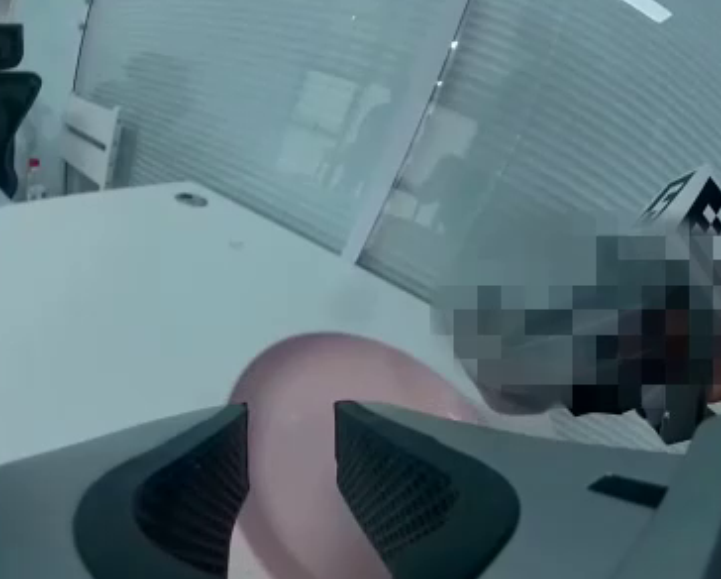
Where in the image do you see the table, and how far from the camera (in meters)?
(52, 312), 0.178 meters

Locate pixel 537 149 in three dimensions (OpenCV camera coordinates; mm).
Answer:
(285, -207, 425)

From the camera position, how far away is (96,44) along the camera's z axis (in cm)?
49.7

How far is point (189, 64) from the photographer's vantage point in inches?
19.10

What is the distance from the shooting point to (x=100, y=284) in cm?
23.2

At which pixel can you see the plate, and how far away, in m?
(337, 379), 0.277 m

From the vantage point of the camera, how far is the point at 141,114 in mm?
555

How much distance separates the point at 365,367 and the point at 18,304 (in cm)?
33.7

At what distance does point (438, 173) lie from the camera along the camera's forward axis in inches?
18.65

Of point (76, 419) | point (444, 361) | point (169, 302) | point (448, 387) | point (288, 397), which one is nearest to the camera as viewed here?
point (76, 419)

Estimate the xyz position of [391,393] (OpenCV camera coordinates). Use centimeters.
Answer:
(3.2, 10.2, 29.7)

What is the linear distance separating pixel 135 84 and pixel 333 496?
0.942 meters

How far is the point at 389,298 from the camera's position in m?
0.491

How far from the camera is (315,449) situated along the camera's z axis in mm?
223

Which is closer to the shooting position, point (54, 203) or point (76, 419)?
point (76, 419)

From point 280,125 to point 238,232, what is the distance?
0.755 feet

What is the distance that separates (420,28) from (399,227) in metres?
0.335

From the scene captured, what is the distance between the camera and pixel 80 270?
229mm

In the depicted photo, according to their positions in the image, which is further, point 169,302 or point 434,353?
point 434,353
